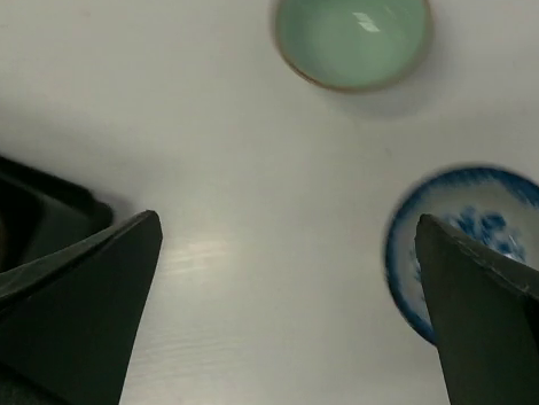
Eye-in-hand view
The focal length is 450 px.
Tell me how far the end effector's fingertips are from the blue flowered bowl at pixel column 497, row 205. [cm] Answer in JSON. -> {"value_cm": 21.1}
